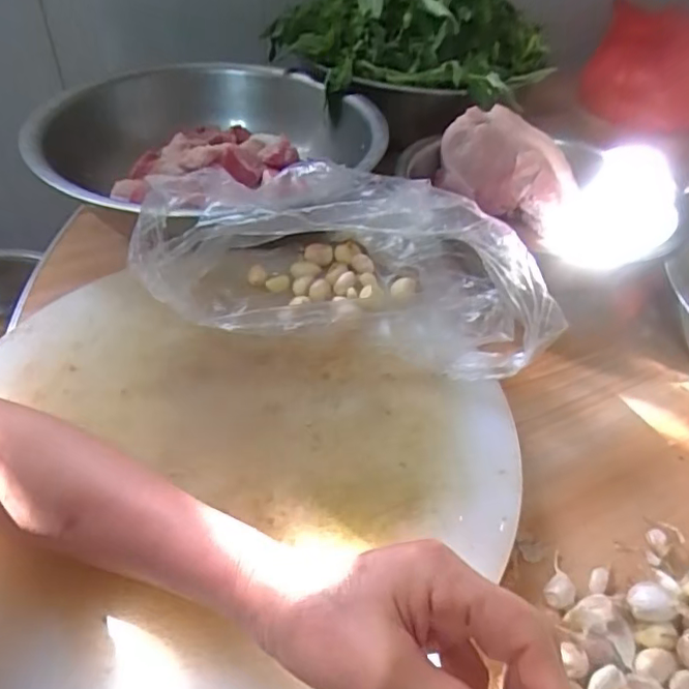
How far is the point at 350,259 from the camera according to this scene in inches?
21.45

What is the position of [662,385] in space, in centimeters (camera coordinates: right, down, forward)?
(28.2, 3.6, 51.4)

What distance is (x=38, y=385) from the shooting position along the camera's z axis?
0.455 m

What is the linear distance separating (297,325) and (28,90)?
2.000ft

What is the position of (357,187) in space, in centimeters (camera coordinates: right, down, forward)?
(1.0, -12.7, 47.1)

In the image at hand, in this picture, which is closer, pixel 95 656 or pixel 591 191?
pixel 95 656

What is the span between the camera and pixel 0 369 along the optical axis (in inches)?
18.04

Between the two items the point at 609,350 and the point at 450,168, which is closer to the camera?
the point at 609,350

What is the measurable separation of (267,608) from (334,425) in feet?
0.627

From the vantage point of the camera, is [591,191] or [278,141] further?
[591,191]

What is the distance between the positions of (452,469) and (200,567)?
19.5cm

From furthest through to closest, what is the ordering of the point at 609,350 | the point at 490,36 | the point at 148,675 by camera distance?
the point at 490,36 > the point at 609,350 > the point at 148,675

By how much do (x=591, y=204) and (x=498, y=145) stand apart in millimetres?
150

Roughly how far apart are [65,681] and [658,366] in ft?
1.658

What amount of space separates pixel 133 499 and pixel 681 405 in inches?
17.53

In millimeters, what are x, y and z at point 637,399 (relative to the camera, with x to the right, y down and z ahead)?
(250, 47, 496)

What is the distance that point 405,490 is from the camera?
393 millimetres

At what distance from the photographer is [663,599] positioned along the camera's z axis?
351mm

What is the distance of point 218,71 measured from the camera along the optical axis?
0.719 metres

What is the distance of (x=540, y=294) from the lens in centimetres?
42.2

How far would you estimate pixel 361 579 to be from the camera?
0.241m

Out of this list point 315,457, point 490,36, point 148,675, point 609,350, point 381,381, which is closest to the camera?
point 148,675

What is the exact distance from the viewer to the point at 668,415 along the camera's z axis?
0.487m
